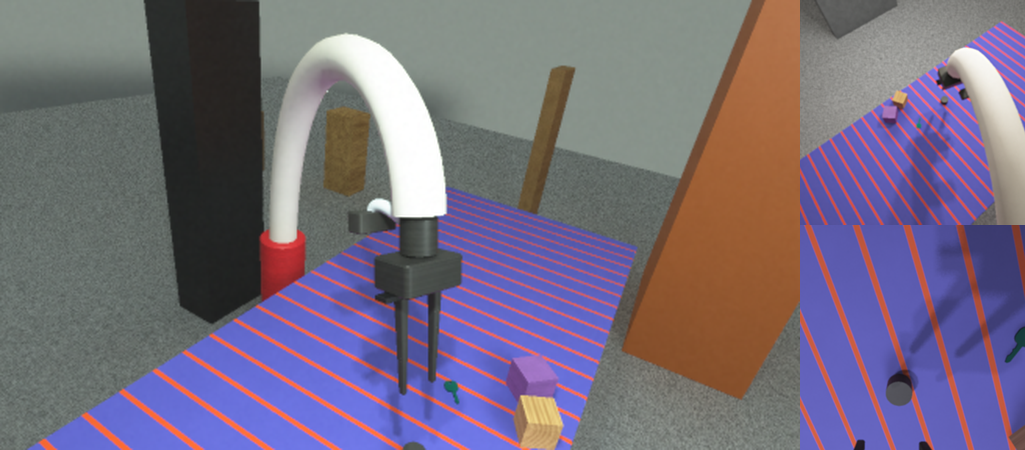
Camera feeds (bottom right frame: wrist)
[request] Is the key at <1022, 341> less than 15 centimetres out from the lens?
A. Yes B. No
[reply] B. No
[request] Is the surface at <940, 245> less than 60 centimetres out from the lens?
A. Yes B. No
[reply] A. Yes
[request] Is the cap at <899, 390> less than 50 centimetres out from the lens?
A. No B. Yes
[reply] B. Yes
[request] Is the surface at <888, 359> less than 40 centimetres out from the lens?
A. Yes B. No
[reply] A. Yes
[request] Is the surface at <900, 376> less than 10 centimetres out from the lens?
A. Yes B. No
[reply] B. No
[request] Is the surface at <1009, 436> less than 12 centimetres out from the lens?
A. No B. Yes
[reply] A. No
